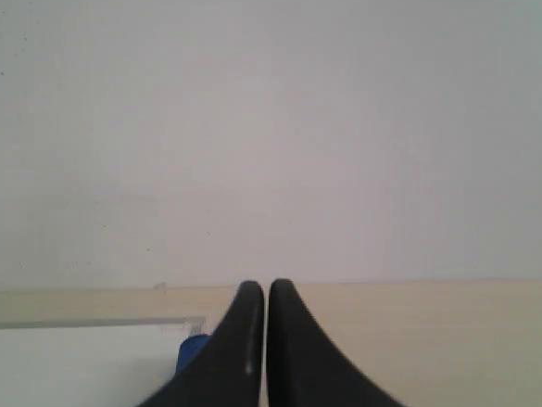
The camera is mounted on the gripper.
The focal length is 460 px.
Prompt: Checking: how far is the whiteboard near (67, 373) from my camera right now? No need to be exact. Answer in a sentence.
Response: The photo places the whiteboard near (67, 373) at a depth of 52 centimeters.

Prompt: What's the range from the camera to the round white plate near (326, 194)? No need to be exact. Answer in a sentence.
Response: There isn't a round white plate in this view.

